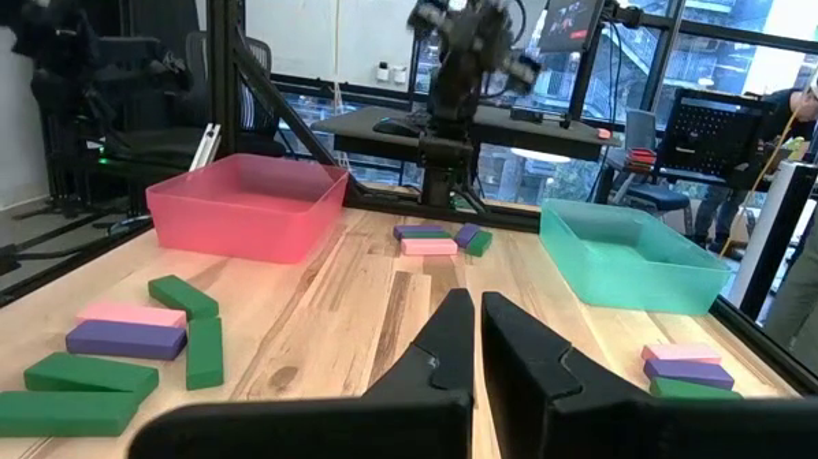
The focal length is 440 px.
with the green block near (x=64, y=370) stationary, does the gripper need to move left to line up with it? Yes.
Seen in this image, does the gripper lie right or left of the small pink block near (x=119, y=313)? Right.
